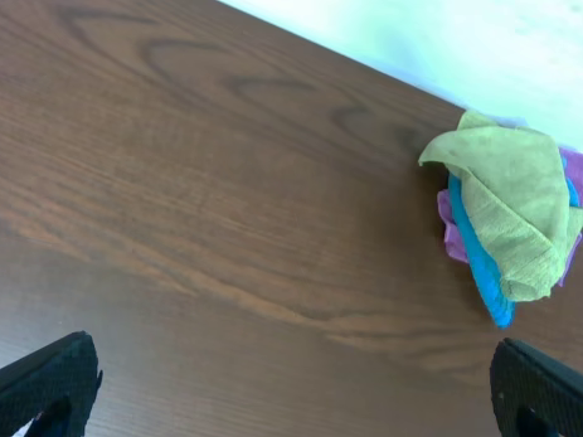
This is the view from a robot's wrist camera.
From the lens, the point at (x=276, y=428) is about 16 inches away.
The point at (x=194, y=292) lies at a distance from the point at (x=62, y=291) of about 5 inches.
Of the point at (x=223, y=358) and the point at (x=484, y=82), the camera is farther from the point at (x=484, y=82).
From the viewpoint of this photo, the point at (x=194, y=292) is 16 inches away.
